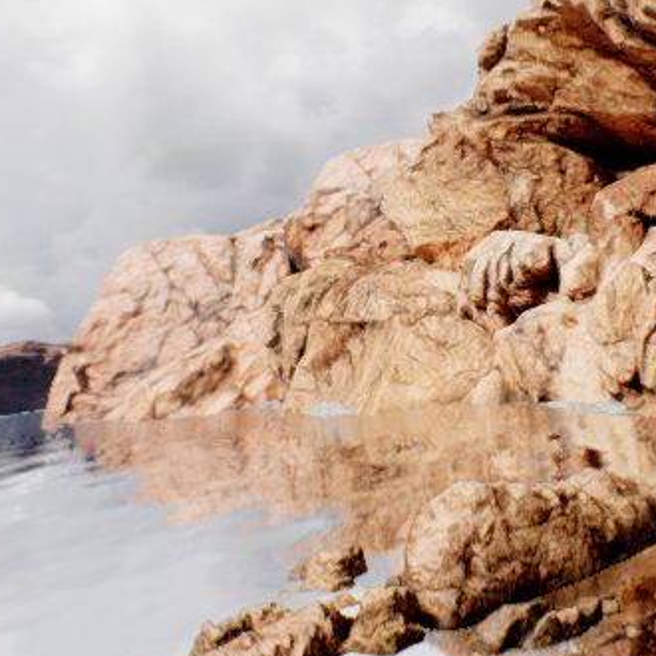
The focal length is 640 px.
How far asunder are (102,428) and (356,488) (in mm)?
58094

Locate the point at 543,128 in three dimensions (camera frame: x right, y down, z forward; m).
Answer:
(18.81, -17.42, 51.35)

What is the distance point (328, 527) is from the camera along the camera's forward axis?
25.3 meters

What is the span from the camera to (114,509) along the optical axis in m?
35.3

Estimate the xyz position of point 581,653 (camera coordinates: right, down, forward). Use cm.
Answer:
(523, 649, 1330)

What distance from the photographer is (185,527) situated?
29.1 meters

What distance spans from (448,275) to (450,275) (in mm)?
213

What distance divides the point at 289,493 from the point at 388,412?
2227 centimetres

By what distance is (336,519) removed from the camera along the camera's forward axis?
26045 millimetres

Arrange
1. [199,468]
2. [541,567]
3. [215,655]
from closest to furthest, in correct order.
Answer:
[215,655] < [541,567] < [199,468]

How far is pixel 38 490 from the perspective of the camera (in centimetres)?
4557

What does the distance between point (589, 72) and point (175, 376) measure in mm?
60424

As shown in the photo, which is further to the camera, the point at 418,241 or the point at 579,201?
the point at 418,241

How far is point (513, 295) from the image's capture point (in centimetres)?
5246

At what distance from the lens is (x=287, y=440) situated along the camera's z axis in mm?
47981

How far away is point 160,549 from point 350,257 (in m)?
52.1

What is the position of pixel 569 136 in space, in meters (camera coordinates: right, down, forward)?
(20.92, -16.61, 50.82)

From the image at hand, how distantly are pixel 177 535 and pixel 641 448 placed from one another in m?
20.0

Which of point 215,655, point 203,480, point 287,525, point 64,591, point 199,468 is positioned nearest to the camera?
point 215,655

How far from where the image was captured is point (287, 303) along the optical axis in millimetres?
70345

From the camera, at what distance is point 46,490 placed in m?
45.1

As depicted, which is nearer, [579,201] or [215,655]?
[215,655]
